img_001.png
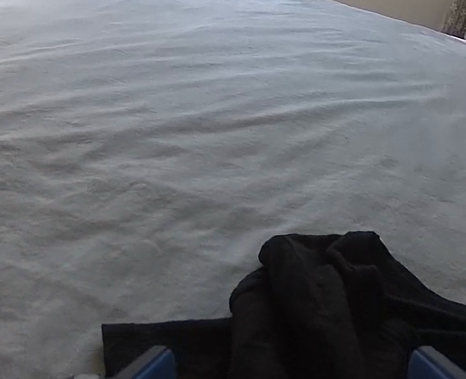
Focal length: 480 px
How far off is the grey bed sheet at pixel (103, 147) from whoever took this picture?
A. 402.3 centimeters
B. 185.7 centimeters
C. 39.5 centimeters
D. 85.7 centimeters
C

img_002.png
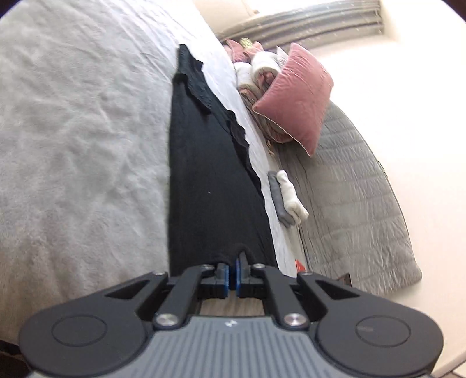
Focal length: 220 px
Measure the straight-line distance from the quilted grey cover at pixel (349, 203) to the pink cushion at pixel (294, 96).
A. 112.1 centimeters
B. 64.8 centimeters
B

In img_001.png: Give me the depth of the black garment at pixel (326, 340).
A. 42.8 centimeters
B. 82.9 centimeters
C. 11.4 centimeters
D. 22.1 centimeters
D

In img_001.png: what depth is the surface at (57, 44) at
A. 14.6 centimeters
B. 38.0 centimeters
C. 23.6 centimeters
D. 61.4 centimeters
D

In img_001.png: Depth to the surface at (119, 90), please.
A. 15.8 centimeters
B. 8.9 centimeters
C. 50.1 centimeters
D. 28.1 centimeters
C

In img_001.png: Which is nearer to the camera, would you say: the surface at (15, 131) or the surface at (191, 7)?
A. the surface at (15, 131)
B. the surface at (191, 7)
A

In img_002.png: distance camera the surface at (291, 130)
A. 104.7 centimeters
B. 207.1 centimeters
A

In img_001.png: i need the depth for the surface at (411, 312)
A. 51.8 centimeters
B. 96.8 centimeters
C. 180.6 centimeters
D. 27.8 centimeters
D

